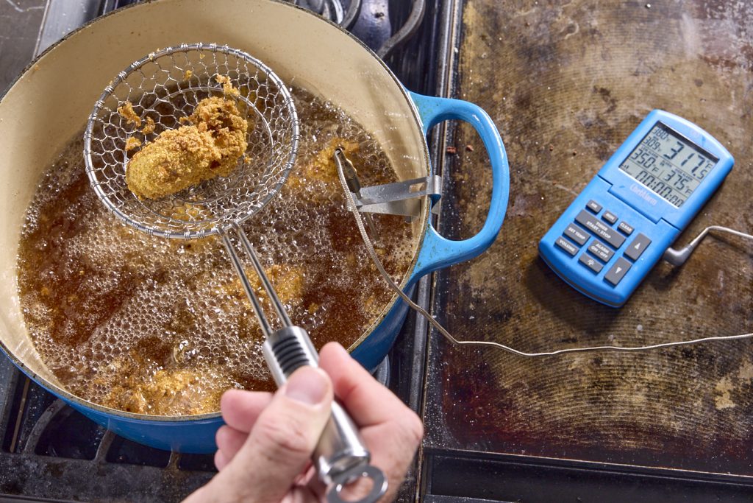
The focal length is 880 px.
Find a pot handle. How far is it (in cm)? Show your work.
Pixel: (501, 185)
Endpoints: (460, 261), (468, 101)
Size in pixels = sqrt((468 - 460)^2 + (261 - 101)^2) = 160 px
Actual size ≈ 9.5 cm
Distance from the camera = focal length * actual size / size in pixels = 880 * 9.5 / 160 = 52.2 cm
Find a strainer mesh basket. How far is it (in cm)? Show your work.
Pixel: (176, 101)
Endpoints: (87, 163), (294, 112)
Size in pixels = sqrt((294 - 87)^2 + (163 - 112)^2) = 213 px
Actual size ≈ 14.5 cm
Distance from the camera = focal length * actual size / size in pixels = 880 * 14.5 / 213 = 59.9 cm
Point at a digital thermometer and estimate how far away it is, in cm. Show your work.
Pixel: (634, 207)
Endpoints: (568, 283), (702, 129)
Size in pixels = sqrt((702 - 568)^2 + (283 - 129)^2) = 204 px
Actual size ≈ 13.9 cm
Distance from the camera = focal length * actual size / size in pixels = 880 * 13.9 / 204 = 60.0 cm
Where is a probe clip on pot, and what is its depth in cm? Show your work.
Pixel: (387, 193)
Endpoints: (338, 170), (437, 205)
Size in pixels = sqrt((437 - 338)^2 + (205 - 170)^2) = 105 px
Actual size ≈ 6.5 cm
Distance from the camera = focal length * actual size / size in pixels = 880 * 6.5 / 105 = 54.5 cm
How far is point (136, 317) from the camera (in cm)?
56.9
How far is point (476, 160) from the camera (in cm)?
62.6
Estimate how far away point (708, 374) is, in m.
0.590
